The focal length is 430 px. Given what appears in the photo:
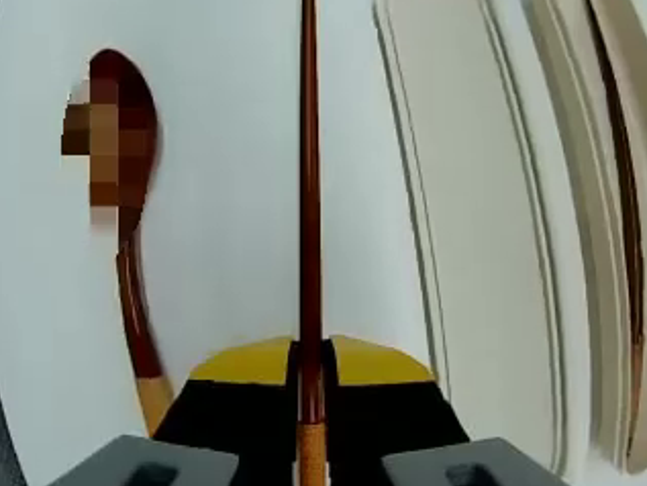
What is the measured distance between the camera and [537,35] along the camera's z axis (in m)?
0.165

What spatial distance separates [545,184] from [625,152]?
0.047 m

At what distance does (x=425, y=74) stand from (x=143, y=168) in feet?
0.394

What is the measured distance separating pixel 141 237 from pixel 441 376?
0.129 metres

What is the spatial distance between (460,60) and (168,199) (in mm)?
134

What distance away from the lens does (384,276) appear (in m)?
0.161

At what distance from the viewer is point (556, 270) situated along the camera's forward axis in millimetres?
160

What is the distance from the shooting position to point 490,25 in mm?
165

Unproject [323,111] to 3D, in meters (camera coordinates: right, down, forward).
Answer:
(0.000, -0.052, 0.164)

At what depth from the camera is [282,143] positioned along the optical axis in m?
0.163

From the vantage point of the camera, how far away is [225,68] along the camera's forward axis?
0.165m

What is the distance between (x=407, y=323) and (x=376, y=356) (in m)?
0.064

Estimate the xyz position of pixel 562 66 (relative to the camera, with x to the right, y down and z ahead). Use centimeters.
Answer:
(10.7, -7.2, 15.8)

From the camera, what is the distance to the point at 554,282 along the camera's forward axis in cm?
16.0

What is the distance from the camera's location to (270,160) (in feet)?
0.535

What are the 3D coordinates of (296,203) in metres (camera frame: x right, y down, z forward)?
(-0.010, -0.015, 0.162)

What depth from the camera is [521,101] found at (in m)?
0.163

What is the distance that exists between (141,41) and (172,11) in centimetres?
2.0
